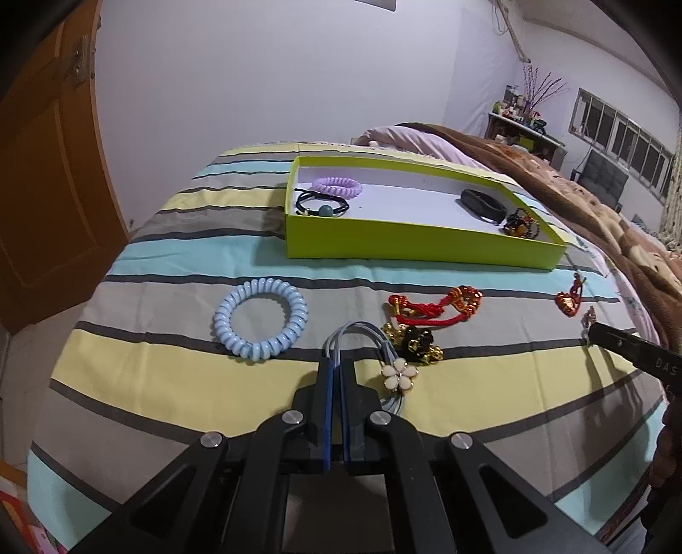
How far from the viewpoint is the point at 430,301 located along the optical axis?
16.7cm

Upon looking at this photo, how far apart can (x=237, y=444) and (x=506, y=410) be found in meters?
0.135

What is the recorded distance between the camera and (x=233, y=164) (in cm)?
32.7

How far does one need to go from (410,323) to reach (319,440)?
97mm

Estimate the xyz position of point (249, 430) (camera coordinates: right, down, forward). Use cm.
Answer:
(-4.0, 6.0, 10.2)

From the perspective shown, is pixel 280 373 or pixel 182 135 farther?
pixel 182 135

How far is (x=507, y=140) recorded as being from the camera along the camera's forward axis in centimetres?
173.8

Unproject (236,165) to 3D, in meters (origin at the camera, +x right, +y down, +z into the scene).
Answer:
(-0.147, -0.193, 0.325)

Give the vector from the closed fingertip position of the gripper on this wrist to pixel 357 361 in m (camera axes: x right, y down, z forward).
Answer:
(0.010, -0.002, 0.002)

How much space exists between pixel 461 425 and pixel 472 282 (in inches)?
4.54

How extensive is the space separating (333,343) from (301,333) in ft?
0.060

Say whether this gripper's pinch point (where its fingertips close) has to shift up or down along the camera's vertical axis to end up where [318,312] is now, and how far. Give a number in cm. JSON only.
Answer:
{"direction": "up", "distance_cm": 2.6}

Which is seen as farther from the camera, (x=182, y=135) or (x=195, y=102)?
(x=182, y=135)

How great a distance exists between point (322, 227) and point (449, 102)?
2.031 m

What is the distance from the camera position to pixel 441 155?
1.837 feet

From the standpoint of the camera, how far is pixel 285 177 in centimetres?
29.2

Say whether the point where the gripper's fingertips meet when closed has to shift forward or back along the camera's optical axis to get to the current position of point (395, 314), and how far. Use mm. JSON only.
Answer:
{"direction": "forward", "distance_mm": 21}

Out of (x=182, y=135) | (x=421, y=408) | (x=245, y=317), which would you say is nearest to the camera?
(x=421, y=408)

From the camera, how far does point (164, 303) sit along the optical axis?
147mm

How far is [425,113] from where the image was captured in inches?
54.73

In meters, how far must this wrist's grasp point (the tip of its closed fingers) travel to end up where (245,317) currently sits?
0.061

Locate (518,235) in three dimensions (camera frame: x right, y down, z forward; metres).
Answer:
(0.200, -0.069, 0.233)

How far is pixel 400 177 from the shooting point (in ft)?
0.945

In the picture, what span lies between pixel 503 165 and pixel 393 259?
672mm

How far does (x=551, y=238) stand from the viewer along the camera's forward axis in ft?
0.706

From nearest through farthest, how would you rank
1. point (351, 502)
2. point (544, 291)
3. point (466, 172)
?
point (351, 502) < point (544, 291) < point (466, 172)

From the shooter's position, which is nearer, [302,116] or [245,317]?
[245,317]
